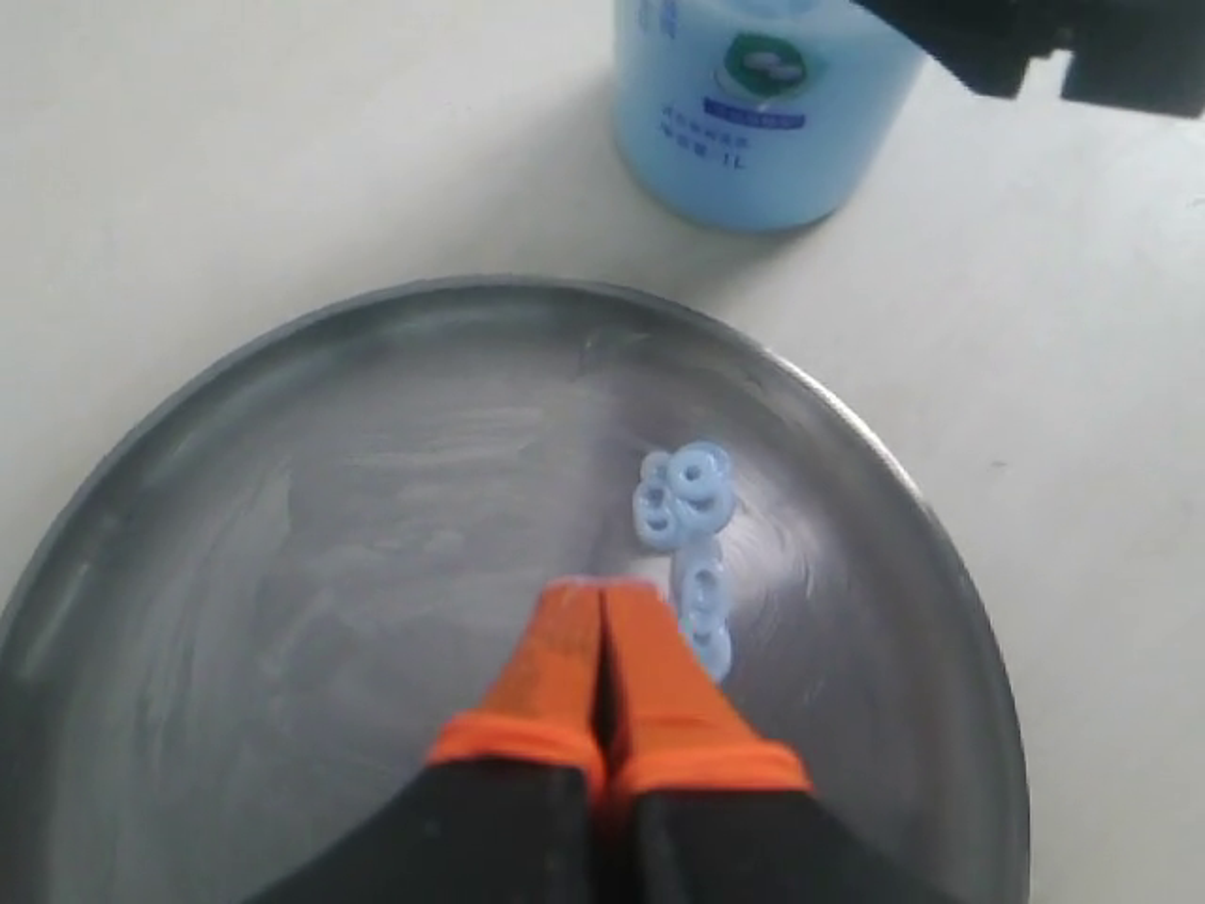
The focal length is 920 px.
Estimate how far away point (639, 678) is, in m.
0.09
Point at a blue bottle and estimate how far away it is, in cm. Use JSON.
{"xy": [755, 104], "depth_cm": 22.6}
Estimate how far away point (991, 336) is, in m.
0.27
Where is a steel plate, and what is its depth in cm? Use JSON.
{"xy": [298, 569], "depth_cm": 25.6}
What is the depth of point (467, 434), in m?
0.27
